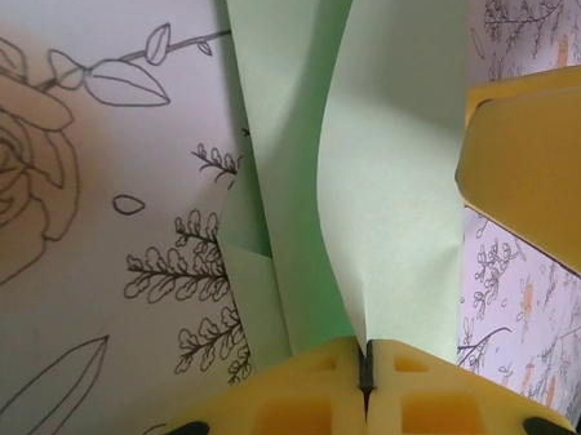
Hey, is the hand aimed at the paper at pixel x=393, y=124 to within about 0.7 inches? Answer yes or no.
No.
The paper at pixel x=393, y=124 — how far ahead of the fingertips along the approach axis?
~0.8 inches.
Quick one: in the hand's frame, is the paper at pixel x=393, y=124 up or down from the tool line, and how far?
Up by 1.6 inches.
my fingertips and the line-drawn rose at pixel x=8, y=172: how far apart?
~2.6 inches.
